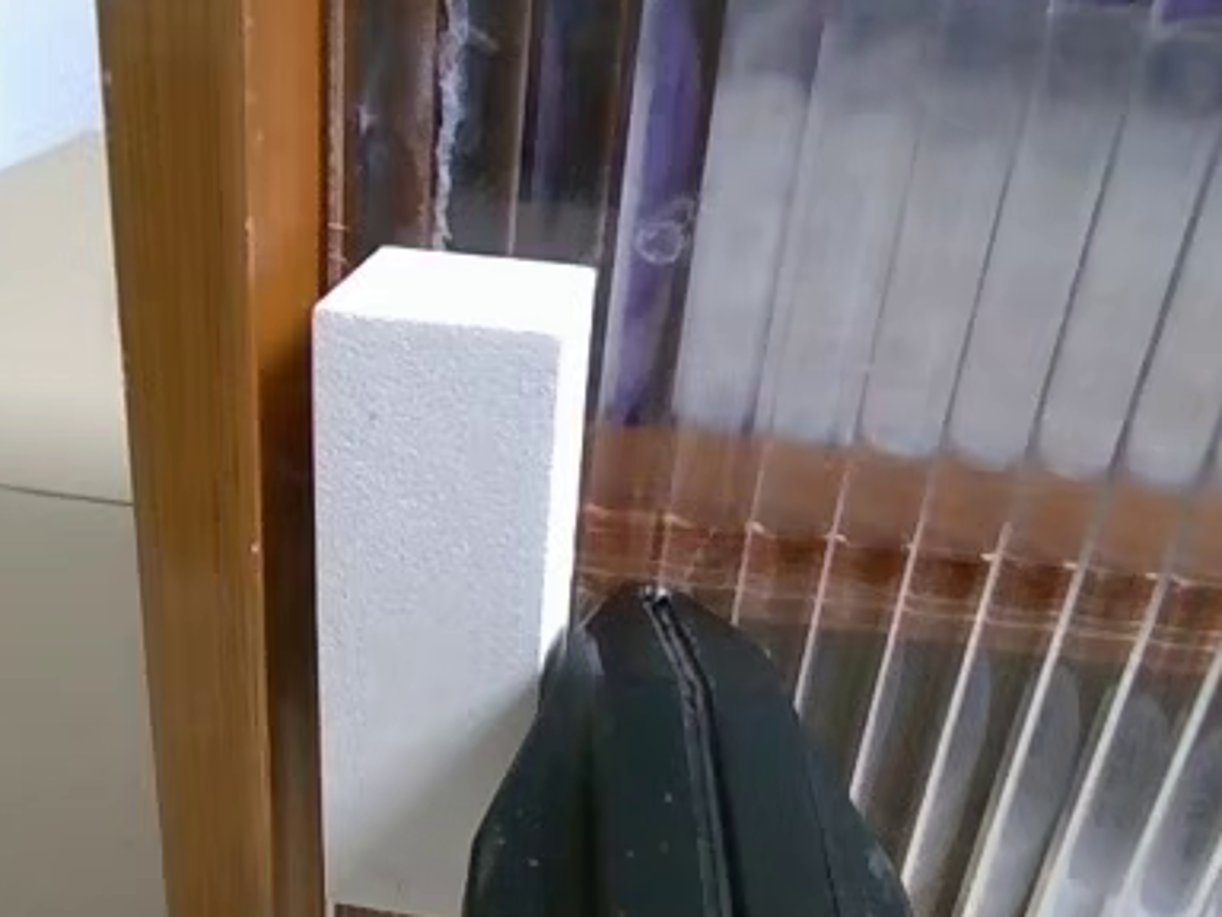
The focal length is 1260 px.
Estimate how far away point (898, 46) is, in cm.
9.4
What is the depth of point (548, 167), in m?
0.099
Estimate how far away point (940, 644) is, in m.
0.111
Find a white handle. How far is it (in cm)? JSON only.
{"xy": [450, 574], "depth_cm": 9.2}
